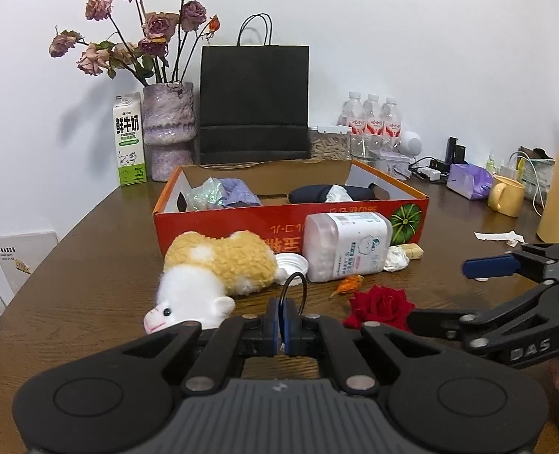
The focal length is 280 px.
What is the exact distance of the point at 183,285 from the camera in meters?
0.191

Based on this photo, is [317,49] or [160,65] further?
[317,49]

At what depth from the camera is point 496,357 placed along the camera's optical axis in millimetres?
93

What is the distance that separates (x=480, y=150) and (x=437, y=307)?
97.3cm

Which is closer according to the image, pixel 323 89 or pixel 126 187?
pixel 126 187

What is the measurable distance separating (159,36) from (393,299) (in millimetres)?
587

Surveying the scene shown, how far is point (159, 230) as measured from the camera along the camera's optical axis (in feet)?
0.848

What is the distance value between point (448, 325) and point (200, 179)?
0.439m

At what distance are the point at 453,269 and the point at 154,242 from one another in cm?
40.0

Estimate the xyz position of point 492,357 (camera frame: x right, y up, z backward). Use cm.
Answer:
(10.7, -6.5, -9.5)

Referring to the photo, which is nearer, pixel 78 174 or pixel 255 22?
pixel 255 22

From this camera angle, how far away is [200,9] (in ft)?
1.396

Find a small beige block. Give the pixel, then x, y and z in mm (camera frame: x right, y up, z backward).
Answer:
[411, 250], at (166, -28, -316)

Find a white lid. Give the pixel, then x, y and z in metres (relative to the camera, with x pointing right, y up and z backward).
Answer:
(292, 264), at (0.013, -0.037, -0.275)

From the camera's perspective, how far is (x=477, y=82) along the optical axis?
728mm

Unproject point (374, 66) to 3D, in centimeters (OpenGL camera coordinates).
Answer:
(28.3, 48.3, -68.5)

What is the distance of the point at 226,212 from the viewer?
26.4cm

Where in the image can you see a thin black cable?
(296, 284)

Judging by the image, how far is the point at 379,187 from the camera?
0.434 metres

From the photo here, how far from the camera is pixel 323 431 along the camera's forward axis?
0.042m
